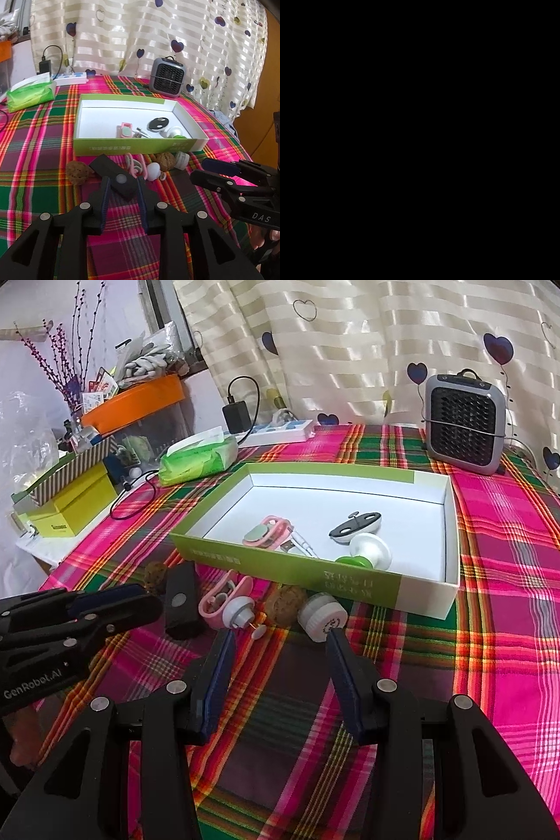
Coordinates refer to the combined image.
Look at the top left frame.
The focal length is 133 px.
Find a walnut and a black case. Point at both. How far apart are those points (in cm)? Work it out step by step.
Walnut: pixel (78, 172), depth ≈ 14.4 cm
Black case: pixel (116, 177), depth ≈ 15.1 cm
Gap across the image ≈ 4.3 cm
Depth gap = 15.1 − 14.4 = 0.7 cm
Straight-line distance = √(gap across the image² + depth gap²) = √(4.3² + 0.7²) = 4.4 cm
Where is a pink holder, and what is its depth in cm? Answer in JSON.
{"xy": [137, 168], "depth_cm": 17.6}
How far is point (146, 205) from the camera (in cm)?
7.9
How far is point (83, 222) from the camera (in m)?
0.066
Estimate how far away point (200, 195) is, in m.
0.169
